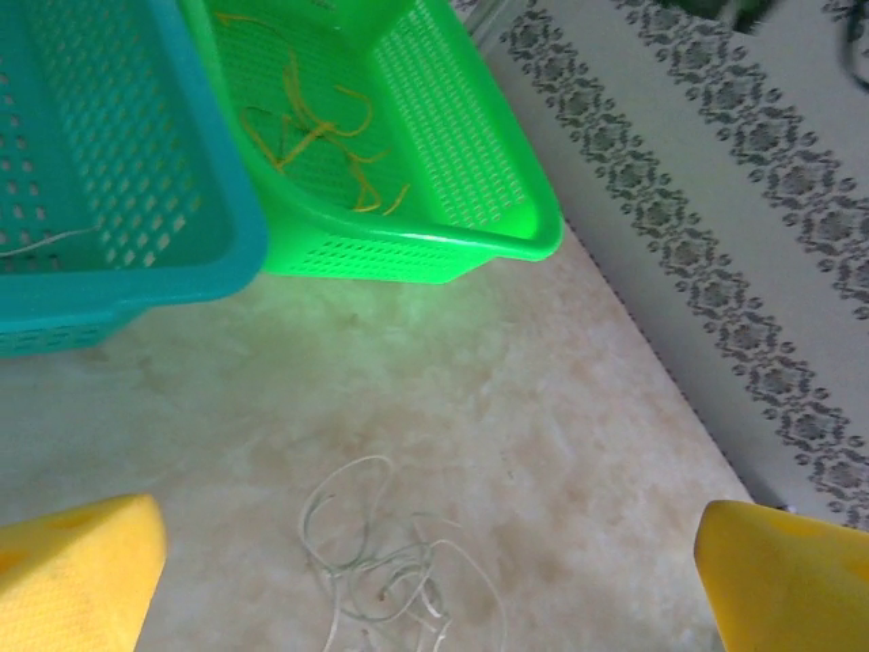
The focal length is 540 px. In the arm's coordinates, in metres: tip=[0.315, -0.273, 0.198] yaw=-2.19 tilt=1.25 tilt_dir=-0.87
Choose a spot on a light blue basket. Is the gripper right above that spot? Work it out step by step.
Light blue basket: pixel (118, 156)
Going straight down, the gripper lands: below the picture
Offset right in the picture ≈ -0.092 m
Offset up in the picture ≈ 0.188 m
Picture right, in the arm's axes = (cos(yaw), sin(yaw)) = (cos(-2.19), sin(-2.19)) = (-0.580, -0.814)
Picture up, in the arm's axes = (-sin(yaw), cos(yaw)) = (0.814, -0.580)
Move = offset right × picture right + offset up × picture up = -0.092 × (-0.580, -0.814) + 0.188 × (0.814, -0.580) = (0.206, -0.034) m
New position = tip + move = (0.315, -0.273) + (0.206, -0.034) = (0.521, -0.307) m
Distance to move = √(0.206² + (-0.034)²) = 0.209 m
Lined up (within 0.02 m)? 0.209 ≥ 0.02, so no
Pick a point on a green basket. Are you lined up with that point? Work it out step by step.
Green basket: pixel (478, 204)
Going straight down, the gripper lands: below the picture
Offset right in the picture ≈ 0.137 m
Offset up in the picture ≈ 0.332 m
Picture right, in the arm's axes = (cos(yaw), sin(yaw)) = (cos(-2.19), sin(-2.19)) = (-0.580, -0.814)
Picture up, in the arm's axes = (-sin(yaw), cos(yaw)) = (0.814, -0.580)
Move = offset right × picture right + offset up × picture up = 0.137 × (-0.580, -0.814) + 0.332 × (0.814, -0.580) = (0.191, -0.304) m
New position = tip + move = (0.315, -0.273) + (0.191, -0.304) = (0.506, -0.577) m
Distance to move = √(0.191² + (-0.304)²) = 0.359 m
Lined up (within 0.02 m)? 0.359 ≥ 0.02, so no
